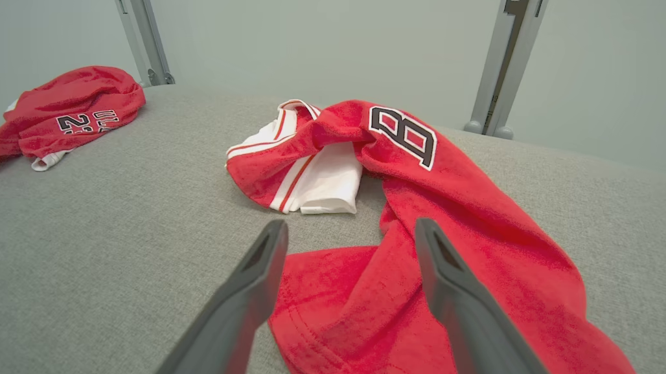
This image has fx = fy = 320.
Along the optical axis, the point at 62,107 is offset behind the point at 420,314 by 21.9 cm.
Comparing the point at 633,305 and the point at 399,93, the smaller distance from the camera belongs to the point at 633,305.
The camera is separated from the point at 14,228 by 27.4 cm.
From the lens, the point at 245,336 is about 7.3 cm away.
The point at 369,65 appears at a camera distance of 79.2 cm.
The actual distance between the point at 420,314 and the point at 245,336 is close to 13.3 cm.
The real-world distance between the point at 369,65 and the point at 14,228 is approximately 71.7 cm.
